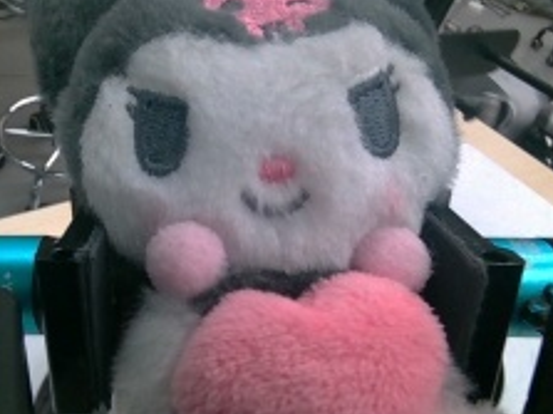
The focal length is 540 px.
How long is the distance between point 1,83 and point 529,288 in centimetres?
165.3

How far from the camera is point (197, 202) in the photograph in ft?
0.259

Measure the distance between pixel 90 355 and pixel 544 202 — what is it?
0.582 m

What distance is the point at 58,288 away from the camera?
0.076 m

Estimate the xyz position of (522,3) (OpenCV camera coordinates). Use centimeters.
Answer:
(160.7, -134.7, 378.6)

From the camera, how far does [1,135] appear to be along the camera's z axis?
1275 mm

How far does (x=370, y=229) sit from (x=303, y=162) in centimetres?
1.5

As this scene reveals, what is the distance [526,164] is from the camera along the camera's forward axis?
0.655 m

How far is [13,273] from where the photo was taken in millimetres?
77

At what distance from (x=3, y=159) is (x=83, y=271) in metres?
1.340

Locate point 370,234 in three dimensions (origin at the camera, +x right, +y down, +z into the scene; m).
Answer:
(0.014, 0.004, 0.085)

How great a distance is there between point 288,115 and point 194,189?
0.058 ft

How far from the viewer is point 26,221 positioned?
14.06 inches

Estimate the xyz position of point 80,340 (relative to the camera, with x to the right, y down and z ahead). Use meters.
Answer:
(-0.029, 0.020, 0.078)

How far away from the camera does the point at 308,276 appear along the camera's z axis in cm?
8.2

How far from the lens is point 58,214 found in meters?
0.374

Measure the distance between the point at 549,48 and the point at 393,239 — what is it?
12.102 ft

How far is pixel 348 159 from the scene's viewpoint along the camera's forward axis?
0.270 feet
